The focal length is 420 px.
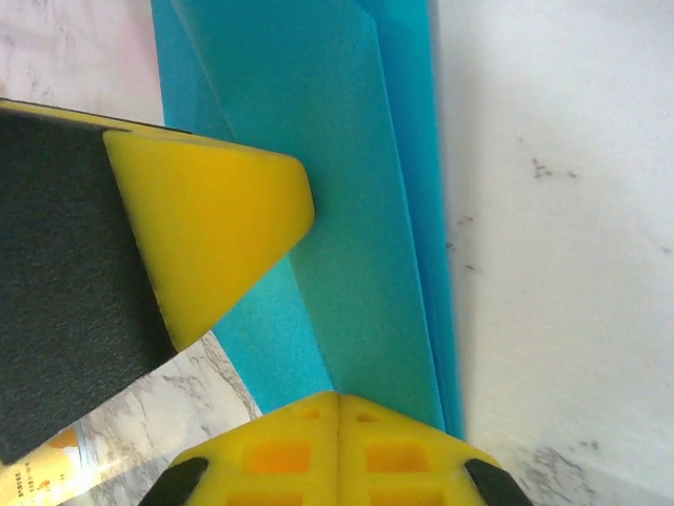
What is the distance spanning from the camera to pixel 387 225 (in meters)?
0.080

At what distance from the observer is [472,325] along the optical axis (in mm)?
72

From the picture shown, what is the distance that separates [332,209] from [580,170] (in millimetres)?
46

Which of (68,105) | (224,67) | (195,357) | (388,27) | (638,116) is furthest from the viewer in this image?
(68,105)

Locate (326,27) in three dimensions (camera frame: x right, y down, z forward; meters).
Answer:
(-0.002, -0.045, 0.082)

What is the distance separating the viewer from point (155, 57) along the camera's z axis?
133 millimetres

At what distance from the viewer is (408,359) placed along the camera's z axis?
82 mm

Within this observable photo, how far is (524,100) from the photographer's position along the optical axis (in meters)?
0.062

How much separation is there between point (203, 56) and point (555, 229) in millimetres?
98

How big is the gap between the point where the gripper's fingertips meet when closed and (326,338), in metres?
0.017

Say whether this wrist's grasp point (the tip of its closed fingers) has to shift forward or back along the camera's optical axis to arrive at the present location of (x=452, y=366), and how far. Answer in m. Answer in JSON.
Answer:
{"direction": "back", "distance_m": 0.018}

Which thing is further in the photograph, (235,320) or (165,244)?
(235,320)

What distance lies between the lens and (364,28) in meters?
0.076

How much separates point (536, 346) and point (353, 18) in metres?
0.066

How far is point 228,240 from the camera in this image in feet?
0.225

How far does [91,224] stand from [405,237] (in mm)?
51

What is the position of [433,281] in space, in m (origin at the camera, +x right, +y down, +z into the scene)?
(0.018, 0.005, 0.076)

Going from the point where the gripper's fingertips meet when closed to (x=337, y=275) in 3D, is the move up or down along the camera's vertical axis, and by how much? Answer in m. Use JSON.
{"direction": "up", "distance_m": 0.032}

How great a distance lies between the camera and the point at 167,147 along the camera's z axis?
58mm

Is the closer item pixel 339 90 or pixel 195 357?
pixel 339 90

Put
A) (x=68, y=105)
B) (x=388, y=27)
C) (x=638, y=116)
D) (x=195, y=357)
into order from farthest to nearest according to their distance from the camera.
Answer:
(x=68, y=105) > (x=195, y=357) > (x=388, y=27) > (x=638, y=116)

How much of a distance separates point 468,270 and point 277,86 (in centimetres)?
5.9

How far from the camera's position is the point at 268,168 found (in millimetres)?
76

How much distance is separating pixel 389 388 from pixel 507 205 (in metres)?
0.044

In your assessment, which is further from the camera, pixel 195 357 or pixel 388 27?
pixel 195 357

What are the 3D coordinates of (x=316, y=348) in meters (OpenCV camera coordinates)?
(-0.005, 0.022, 0.098)

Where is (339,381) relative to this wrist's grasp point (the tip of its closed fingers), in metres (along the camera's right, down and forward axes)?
(0.000, -0.008, 0.002)
